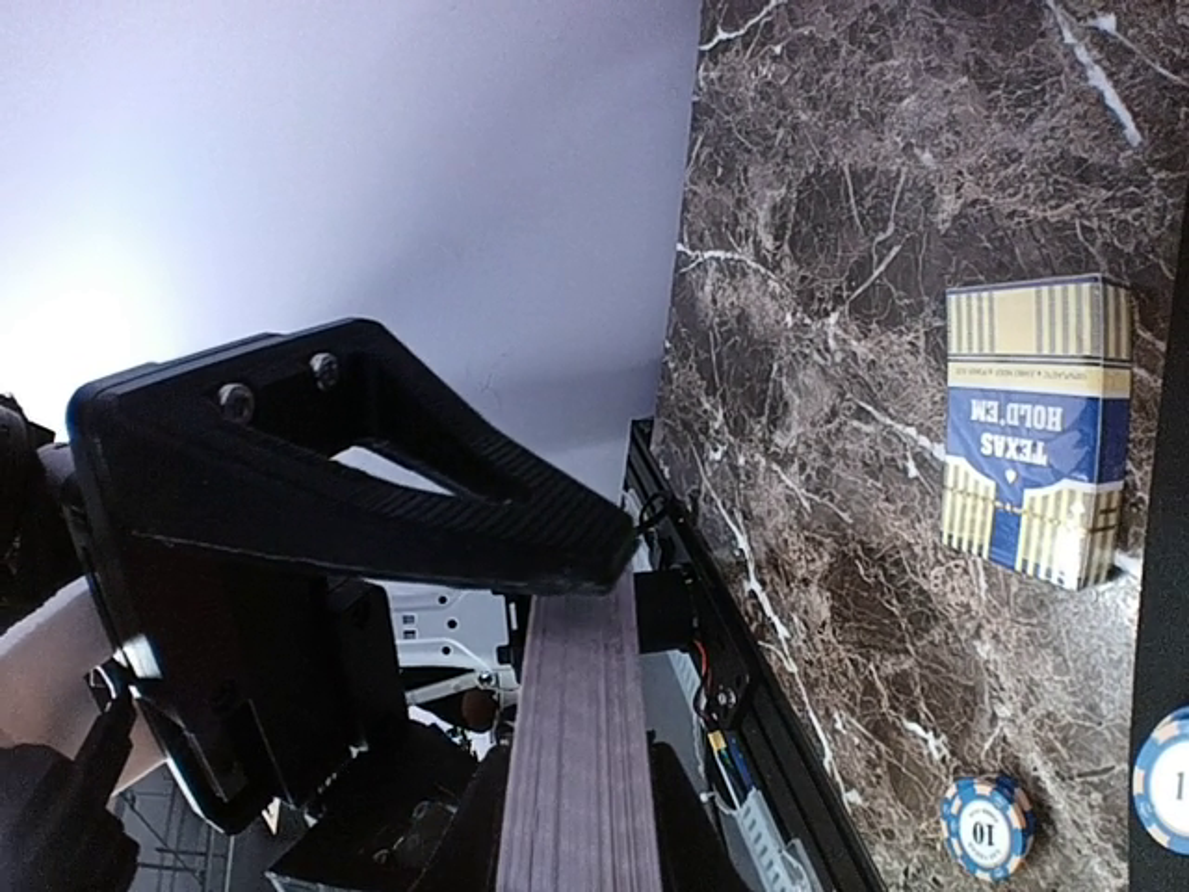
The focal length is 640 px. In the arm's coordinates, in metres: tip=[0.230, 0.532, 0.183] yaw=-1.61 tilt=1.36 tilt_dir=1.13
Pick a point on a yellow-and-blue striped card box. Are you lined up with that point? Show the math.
Yellow-and-blue striped card box: pixel (1037, 370)
Going straight down, the gripper lands at: (1144, 615)
Offset right in the image ≈ -0.034 m
Offset up in the image ≈ 0.071 m
Image right, in the arm's axes = (cos(yaw), sin(yaw)) = (cos(-1.61), sin(-1.61)) = (-0.039, -0.999)
Image up, in the arm's axes = (-sin(yaw), cos(yaw)) = (0.999, -0.039)
Move = offset right * image right + offset up * image up = -0.034 * (-0.039, -0.999) + 0.071 * (0.999, -0.039) = (0.072, 0.031) m
Target = tip + move = (0.230, 0.532) + (0.072, 0.031) = (0.302, 0.563) m
Length of the move = sqrt(0.072^2 + 0.031^2) = 0.078 m
Lined up (within 0.02 m)? 0.078 >= 0.02, so no
